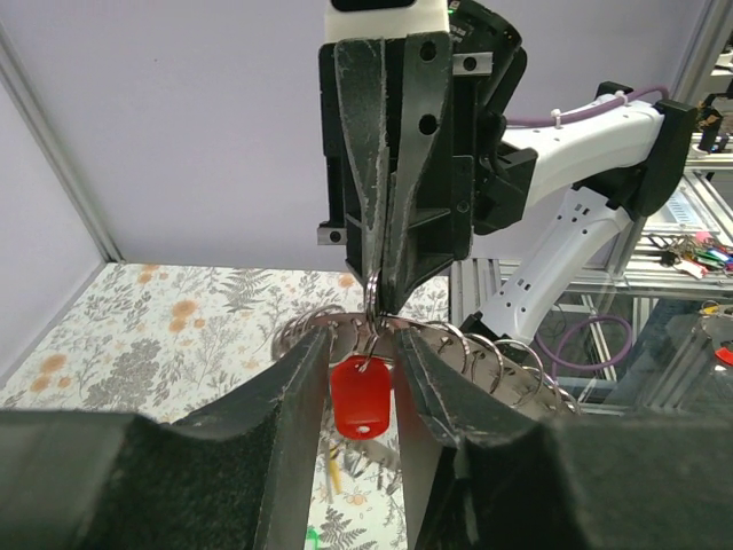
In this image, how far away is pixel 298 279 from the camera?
855mm

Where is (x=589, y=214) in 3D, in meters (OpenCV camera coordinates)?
(0.241, -0.072, 0.484)

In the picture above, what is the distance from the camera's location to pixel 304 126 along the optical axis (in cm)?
73.3

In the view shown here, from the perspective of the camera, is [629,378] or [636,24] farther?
[629,378]

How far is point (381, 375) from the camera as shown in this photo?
15.3cm

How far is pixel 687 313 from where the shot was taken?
2.607 feet

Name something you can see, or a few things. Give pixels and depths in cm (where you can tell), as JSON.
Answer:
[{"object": "worktop", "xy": [162, 332], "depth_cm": 77.0}, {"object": "keyring", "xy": [488, 344]}]

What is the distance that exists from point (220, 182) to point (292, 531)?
32.22 inches

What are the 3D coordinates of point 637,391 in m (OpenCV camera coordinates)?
(0.628, 0.258, 1.032)

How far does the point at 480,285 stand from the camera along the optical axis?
815 millimetres

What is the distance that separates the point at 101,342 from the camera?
0.762 m

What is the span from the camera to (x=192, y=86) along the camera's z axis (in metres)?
0.708

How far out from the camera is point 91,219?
0.896 m

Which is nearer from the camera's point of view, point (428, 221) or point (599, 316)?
point (428, 221)

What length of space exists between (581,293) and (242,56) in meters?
0.700

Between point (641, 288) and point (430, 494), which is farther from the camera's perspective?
point (641, 288)

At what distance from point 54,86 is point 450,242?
0.830 metres

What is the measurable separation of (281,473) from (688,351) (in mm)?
870
